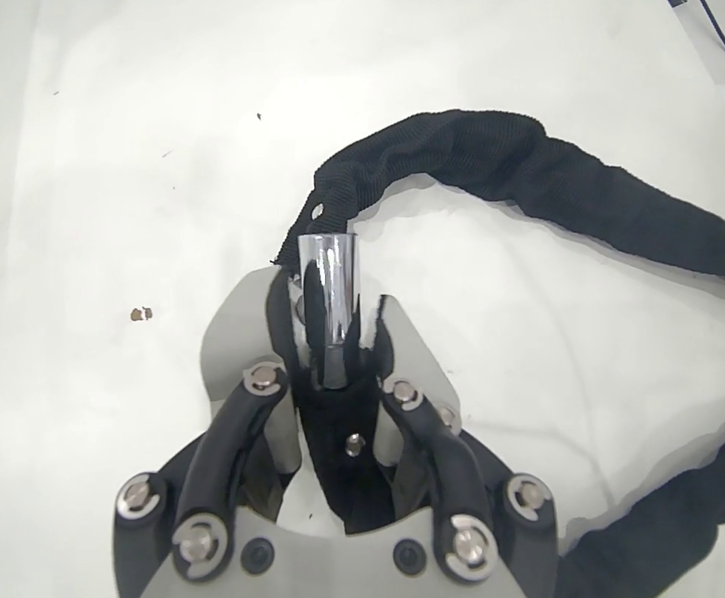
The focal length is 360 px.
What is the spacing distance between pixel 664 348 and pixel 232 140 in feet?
0.674

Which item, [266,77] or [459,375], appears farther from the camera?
[266,77]

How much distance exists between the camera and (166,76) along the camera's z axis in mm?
170

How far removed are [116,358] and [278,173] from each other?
10.5 centimetres

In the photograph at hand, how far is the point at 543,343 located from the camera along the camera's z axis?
14.3 cm

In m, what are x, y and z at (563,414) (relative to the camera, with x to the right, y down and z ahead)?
(0.077, 0.044, 0.136)

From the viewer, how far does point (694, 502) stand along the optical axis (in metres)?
0.115

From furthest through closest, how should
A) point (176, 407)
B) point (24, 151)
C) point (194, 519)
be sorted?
point (24, 151) → point (176, 407) → point (194, 519)

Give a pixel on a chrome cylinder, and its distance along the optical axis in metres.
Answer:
[328, 279], 0.112 metres

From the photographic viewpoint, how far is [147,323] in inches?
5.55

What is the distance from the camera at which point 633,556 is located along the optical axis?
108 millimetres

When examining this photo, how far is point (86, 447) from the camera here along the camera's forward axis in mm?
129

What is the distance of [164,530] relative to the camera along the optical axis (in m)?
0.061

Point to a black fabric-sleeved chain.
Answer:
(625, 192)

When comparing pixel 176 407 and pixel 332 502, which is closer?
pixel 332 502

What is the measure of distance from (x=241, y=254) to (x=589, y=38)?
20.5 centimetres

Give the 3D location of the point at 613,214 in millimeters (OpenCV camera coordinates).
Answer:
(98, -33, 141)

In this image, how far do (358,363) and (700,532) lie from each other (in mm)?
126

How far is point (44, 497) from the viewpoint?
0.124 m
